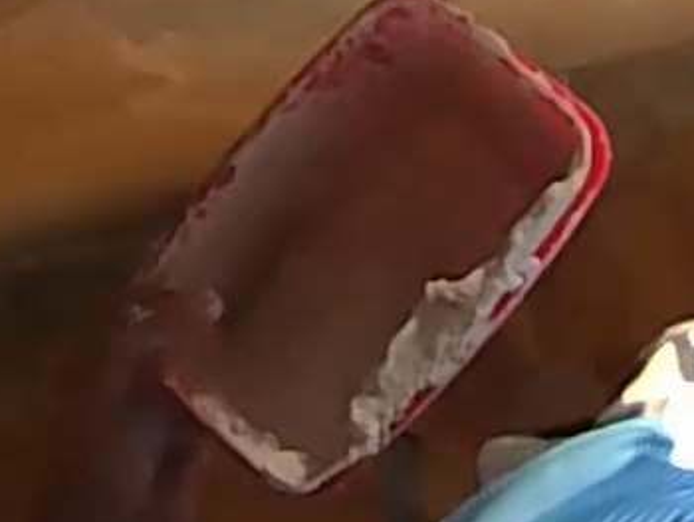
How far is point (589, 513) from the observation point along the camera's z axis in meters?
0.590

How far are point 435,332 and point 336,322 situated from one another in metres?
0.084

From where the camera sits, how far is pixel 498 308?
1.417 feet

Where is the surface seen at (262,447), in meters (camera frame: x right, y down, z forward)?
(-0.027, 0.060, 0.447)

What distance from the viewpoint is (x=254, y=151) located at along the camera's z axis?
1.501ft

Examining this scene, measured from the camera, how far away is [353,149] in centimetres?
48.6

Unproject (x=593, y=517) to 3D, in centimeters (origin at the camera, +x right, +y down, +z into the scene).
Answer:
(10.5, 10.9, 58.6)

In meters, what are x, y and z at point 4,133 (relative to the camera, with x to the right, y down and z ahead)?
(-0.262, -0.097, 1.059)

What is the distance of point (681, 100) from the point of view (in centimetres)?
150.9

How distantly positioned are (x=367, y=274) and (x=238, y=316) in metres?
0.050

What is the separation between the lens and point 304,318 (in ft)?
1.679

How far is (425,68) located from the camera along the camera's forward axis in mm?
471

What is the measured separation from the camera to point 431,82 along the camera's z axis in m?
0.475

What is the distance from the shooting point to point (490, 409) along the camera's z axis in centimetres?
149.6
